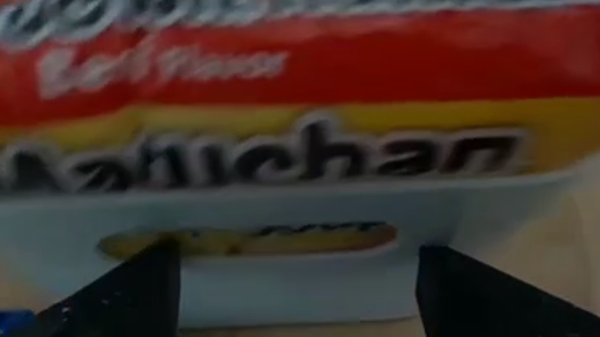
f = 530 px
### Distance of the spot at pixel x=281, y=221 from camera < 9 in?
yes

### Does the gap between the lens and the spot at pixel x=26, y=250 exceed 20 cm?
no

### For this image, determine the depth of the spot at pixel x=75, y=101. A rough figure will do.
6 cm

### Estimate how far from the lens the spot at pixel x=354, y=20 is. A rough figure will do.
6 cm

